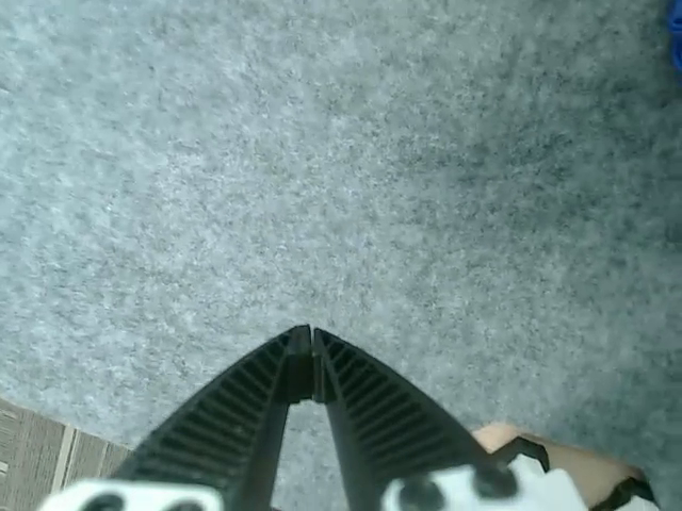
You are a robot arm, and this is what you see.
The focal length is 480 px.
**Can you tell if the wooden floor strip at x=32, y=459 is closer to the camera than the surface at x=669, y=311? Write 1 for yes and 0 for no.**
0

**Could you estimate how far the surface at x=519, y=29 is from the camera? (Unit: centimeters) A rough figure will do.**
Depth: 19 centimeters.

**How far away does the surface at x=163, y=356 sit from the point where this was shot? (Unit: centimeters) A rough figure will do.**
Its depth is about 24 centimeters.

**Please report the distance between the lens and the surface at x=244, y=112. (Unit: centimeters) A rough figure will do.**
Estimated at 21 centimeters.

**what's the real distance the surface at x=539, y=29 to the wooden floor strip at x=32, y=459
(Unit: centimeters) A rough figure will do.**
About 147 centimeters, straight-line.

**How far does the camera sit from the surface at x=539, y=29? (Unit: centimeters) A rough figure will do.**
Maybe 19 centimeters.

